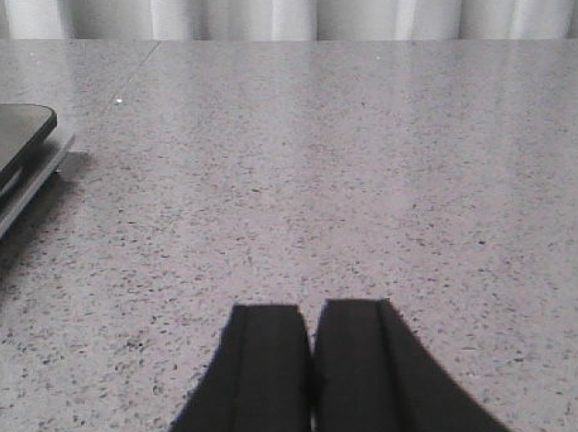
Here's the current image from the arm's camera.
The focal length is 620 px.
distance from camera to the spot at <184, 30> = 0.68 m.
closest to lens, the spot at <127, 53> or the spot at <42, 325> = The spot at <42, 325>.
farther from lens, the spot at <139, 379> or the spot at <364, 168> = The spot at <364, 168>.
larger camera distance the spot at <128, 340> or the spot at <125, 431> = The spot at <128, 340>.
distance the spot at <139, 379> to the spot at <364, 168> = 0.20 m.
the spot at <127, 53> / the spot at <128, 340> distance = 0.44 m.
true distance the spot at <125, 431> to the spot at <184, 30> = 0.54 m.
